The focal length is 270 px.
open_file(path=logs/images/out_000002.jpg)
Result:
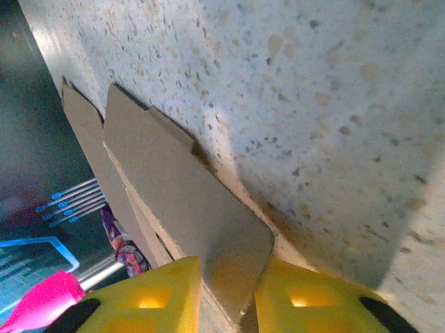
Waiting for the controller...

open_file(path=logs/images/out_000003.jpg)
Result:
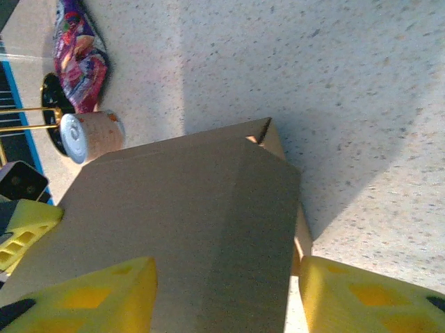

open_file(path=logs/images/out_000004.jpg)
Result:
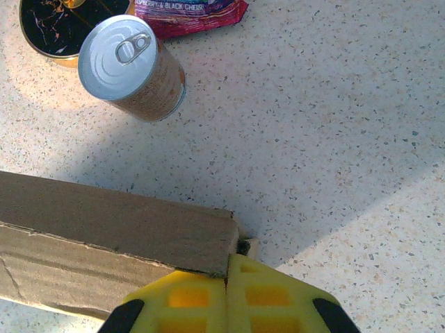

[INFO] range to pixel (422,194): 21.1 centimeters
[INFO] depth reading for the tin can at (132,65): 22.0 centimeters
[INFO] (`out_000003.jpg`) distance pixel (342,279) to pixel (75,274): 16.6 centimeters
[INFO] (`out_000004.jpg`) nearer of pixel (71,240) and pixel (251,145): pixel (71,240)
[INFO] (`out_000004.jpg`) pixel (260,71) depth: 25.7 centimeters
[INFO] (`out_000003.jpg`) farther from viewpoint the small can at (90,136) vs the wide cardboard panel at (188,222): the small can
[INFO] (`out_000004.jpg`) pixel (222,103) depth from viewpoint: 26.2 centimeters
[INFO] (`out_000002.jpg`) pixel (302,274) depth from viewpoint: 7.4 centimeters
